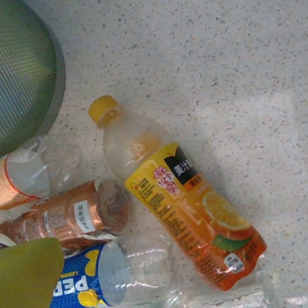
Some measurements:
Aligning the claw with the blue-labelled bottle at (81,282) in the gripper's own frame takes 8.7 centimetres to the left and 11.9 centimetres down.
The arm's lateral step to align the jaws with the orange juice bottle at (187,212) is 0.3 centimetres to the right.
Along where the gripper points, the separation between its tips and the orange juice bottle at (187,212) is 9.4 centimetres.
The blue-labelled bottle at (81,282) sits 21.3 centimetres from the camera.
